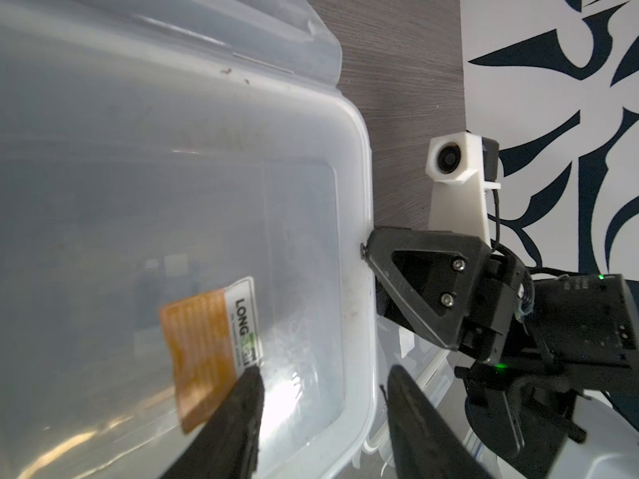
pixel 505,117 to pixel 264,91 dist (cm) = 47
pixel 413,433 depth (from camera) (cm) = 7
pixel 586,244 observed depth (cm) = 40
